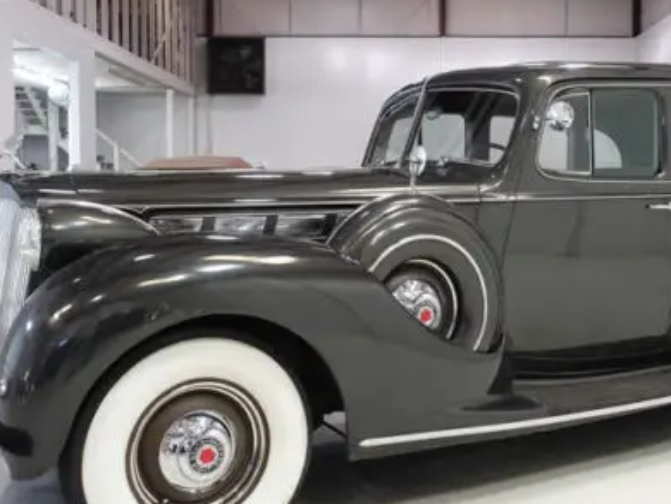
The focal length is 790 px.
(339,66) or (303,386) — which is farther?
(339,66)

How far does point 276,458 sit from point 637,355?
64.8 inches

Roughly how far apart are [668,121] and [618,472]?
1.41m

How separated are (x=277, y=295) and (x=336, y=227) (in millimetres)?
531

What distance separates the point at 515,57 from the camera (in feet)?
51.2

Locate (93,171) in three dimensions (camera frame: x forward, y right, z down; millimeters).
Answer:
(2746, -815, -275)

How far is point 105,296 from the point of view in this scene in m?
2.03

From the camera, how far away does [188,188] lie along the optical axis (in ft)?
8.57

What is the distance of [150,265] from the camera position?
2086 mm

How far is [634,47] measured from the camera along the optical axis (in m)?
15.6

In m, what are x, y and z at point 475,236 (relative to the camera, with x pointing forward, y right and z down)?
(2.59, 0.47, -0.05)

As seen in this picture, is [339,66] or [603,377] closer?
[603,377]

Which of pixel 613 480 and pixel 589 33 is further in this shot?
pixel 589 33

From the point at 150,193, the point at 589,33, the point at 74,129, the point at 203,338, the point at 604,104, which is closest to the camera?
the point at 203,338

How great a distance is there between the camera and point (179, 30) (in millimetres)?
15711

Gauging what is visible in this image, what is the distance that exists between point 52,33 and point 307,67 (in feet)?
23.0

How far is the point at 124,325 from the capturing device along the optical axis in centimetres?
202

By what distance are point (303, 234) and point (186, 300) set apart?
74 cm

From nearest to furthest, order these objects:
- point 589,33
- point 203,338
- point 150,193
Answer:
point 203,338 → point 150,193 → point 589,33

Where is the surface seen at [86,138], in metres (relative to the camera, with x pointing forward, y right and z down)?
(11.16, -3.41, -1.57)

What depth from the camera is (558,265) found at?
2.87 meters

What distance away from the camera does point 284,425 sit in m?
2.24

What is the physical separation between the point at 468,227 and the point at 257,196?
0.71 m
